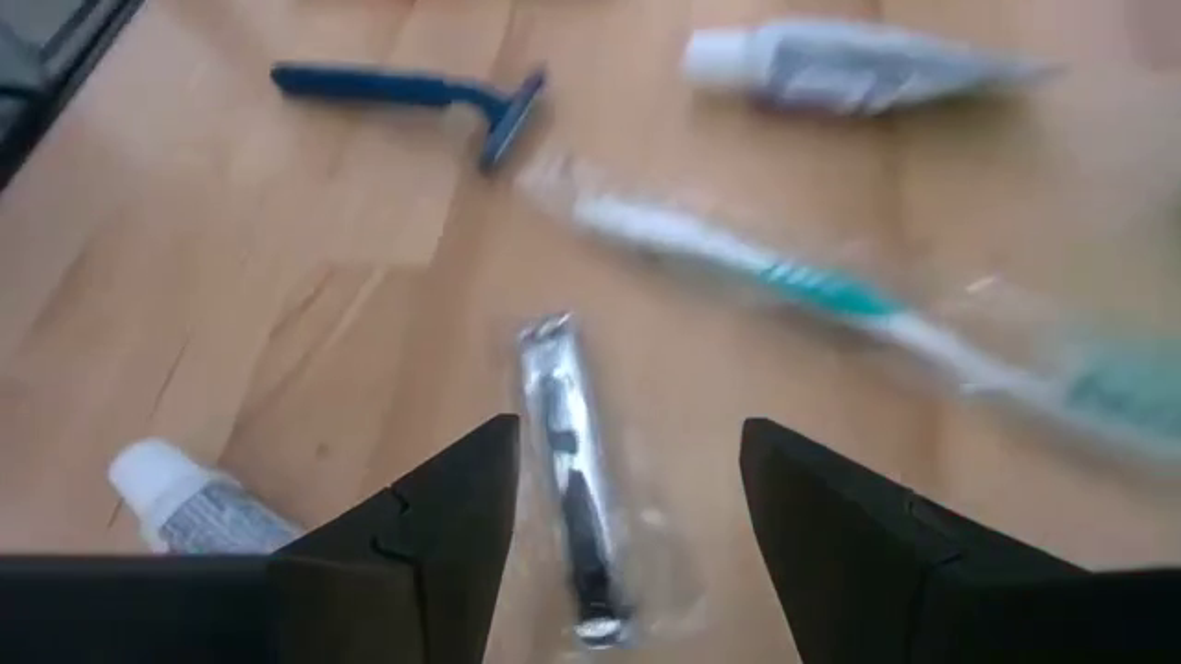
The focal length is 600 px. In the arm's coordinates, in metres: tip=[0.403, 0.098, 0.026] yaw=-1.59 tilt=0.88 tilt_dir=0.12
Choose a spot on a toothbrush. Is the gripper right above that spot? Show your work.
Toothbrush: at (1093, 406)
Spot straight below the gripper: (658, 492)
Gap right in the image ≈ 0.095 m
Gap up in the image ≈ 0.012 m
Image right, in the arm's axes = (cos(yaw), sin(yaw)) = (cos(-1.59), sin(-1.59)) = (-0.019, -1.000)
Image up, in the arm's axes = (-sin(yaw), cos(yaw)) = (1.000, -0.019)
Move = gap right × image right + gap up × image up = 0.095 × (-0.019, -1.000) + 0.012 × (1.000, -0.019) = (0.010, -0.095) m
New position = tip + move = (0.403, 0.098) + (0.010, -0.095) = (0.413, 0.003) m
Length of the move = √(0.010² + (-0.095)²) = 0.096 m
Lined up (within 0.02 m)? 0.096 ≥ 0.02, so no
